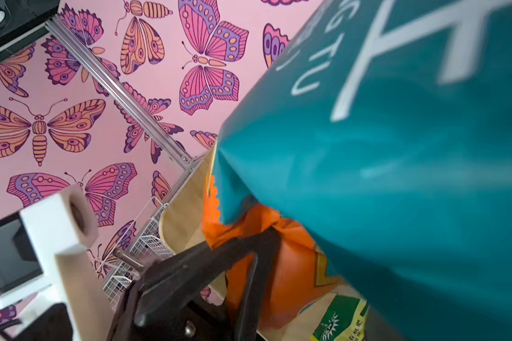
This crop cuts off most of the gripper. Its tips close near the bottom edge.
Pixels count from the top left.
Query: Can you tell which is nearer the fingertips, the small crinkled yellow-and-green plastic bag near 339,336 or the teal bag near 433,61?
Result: the teal bag
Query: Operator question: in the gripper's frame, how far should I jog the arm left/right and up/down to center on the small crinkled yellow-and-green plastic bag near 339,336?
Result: 14.9 cm to the right, then 28.9 cm down
